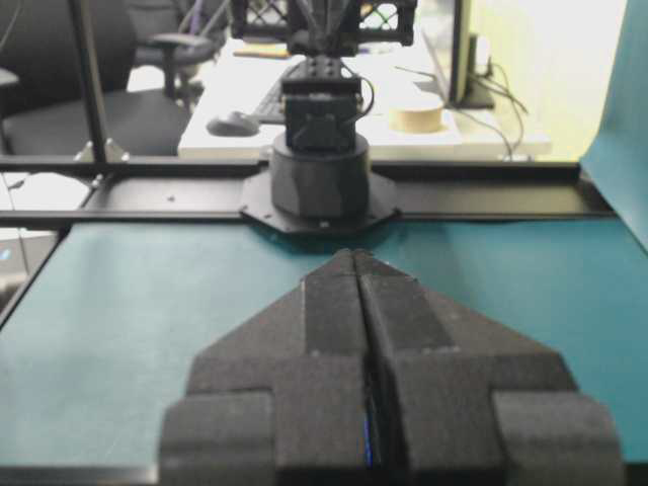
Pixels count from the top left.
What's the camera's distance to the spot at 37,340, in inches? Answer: Maybe 20.2 in.
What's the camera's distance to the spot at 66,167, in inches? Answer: Maybe 31.8 in.
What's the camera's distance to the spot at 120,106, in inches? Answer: Maybe 68.5 in.
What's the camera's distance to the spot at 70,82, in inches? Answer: Maybe 69.3 in.
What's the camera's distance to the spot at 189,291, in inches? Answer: Maybe 22.6 in.
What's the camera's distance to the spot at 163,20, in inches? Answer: Maybe 95.9 in.
